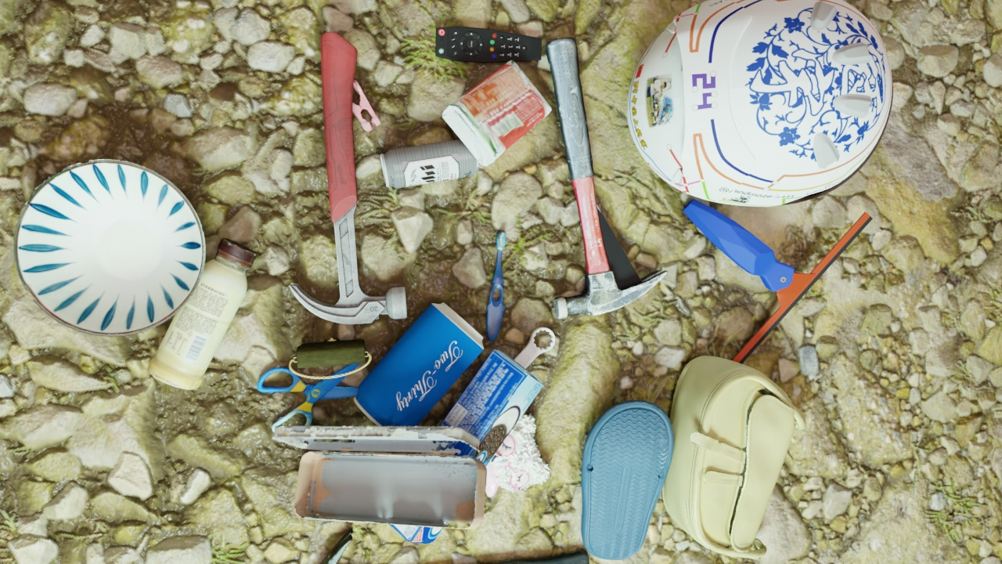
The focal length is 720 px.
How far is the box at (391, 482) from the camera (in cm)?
75.3
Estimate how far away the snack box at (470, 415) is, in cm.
81.3
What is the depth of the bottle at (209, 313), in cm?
77.4
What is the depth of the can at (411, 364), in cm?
80.7
